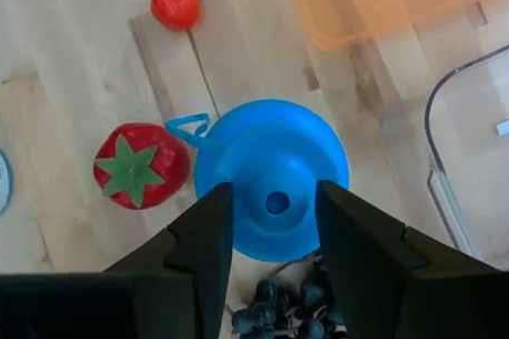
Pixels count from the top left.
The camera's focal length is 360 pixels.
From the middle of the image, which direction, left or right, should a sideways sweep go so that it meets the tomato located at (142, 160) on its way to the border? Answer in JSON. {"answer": "left"}
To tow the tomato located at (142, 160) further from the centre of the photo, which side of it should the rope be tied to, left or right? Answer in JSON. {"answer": "left"}
